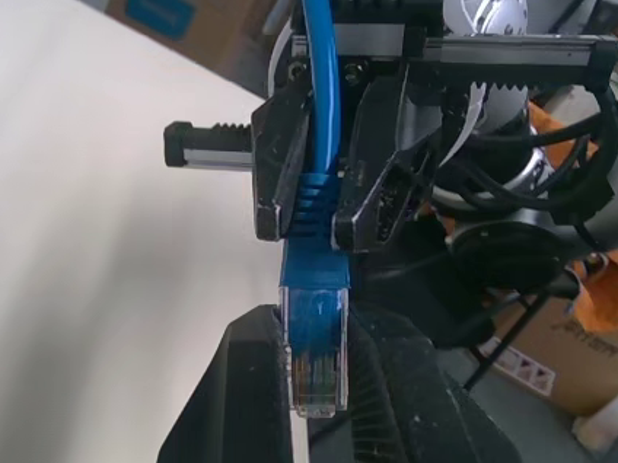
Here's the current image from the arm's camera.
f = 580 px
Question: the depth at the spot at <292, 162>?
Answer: The depth is 10.6 cm.

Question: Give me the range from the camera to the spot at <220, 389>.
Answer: The camera is 6.9 cm from the spot at <220, 389>.

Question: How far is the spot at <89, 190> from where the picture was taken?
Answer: It's 32.7 cm away.

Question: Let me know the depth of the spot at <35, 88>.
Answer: It's 37.5 cm away.

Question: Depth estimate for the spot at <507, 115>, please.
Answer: It's 28.1 cm away.

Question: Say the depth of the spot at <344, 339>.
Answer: It's about 9.7 cm away.

